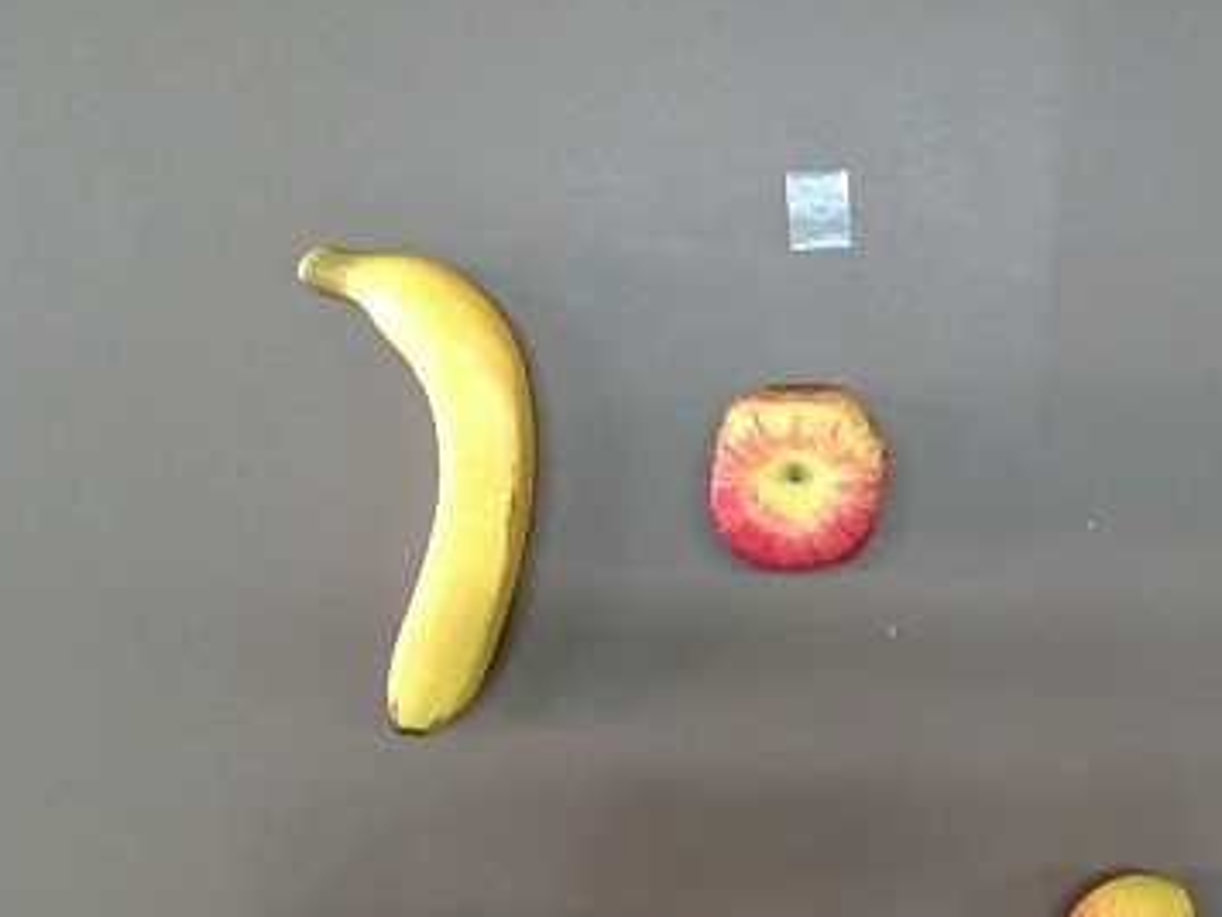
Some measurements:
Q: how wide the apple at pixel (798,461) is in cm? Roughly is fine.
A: 6 cm.
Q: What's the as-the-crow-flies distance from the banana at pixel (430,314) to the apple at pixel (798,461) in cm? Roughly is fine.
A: 15 cm.
